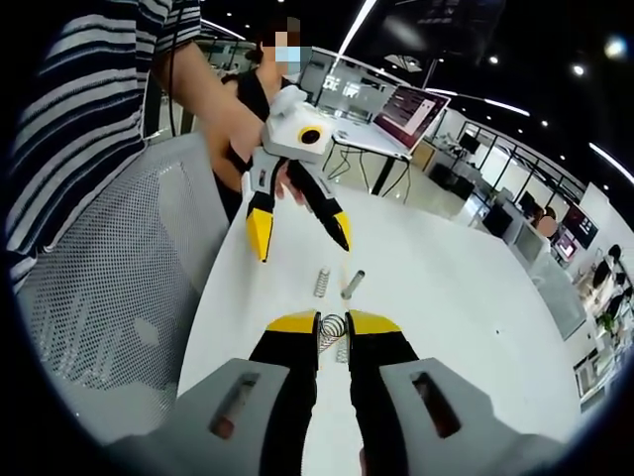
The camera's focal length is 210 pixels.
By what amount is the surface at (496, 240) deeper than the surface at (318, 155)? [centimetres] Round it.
67
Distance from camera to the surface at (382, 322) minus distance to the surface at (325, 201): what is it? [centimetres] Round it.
-16
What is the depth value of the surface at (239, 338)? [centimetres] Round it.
21
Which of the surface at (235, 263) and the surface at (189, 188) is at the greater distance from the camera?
surface at (235, 263)
